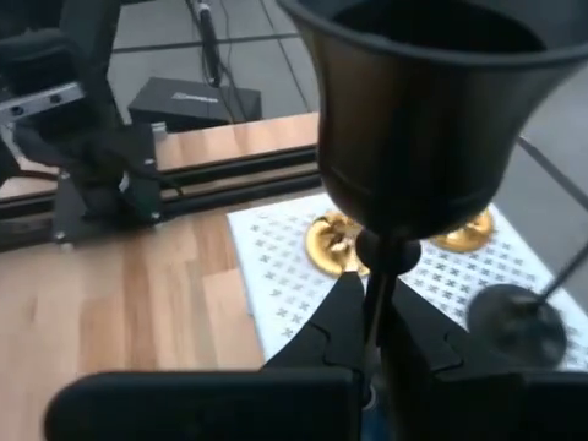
distance from camera to the spot at pixel <250, 221>?
Answer: 33.4 cm
What's the depth to the black candle stick holder at <431, 110>?
Answer: 5.0 cm
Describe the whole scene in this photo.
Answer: A black gripper holds a dark, cup-shaped object with a thin stem above a wooden table. On the table is a white mat with a dark pattern, with shiny gold-coloured items and another dark rounded object on it. Black rails and a black mechanical fixture are on the left, with a grey floor behind.
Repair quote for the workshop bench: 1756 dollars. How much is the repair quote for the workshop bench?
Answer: The repair quote is 1756 dollars.
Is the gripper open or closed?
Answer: The gripper is closed around the thin stem of a dark object.
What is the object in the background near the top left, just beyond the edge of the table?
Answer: It is a black box.
